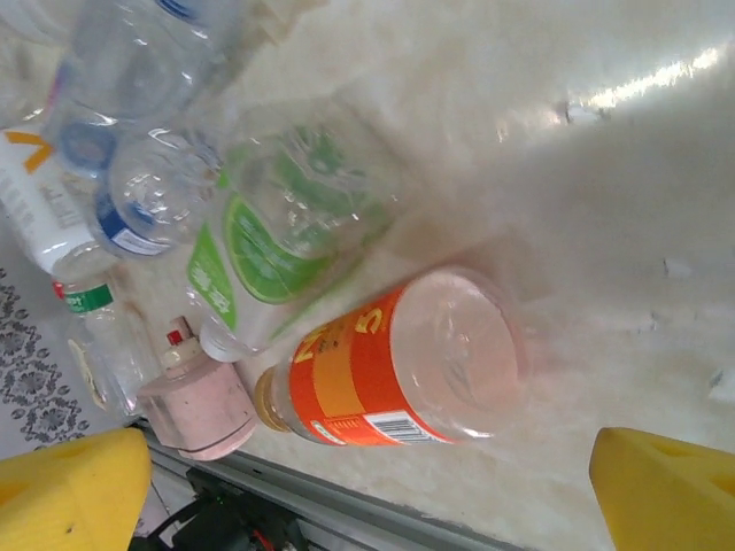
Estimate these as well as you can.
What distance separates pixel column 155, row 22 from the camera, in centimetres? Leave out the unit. 18.1
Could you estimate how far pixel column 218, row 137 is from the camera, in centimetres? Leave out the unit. 24.1
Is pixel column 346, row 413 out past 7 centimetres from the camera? Yes
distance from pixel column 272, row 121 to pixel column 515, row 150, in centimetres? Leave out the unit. 9.1
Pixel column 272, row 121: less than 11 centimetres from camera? No
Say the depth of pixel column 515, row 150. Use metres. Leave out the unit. 0.151
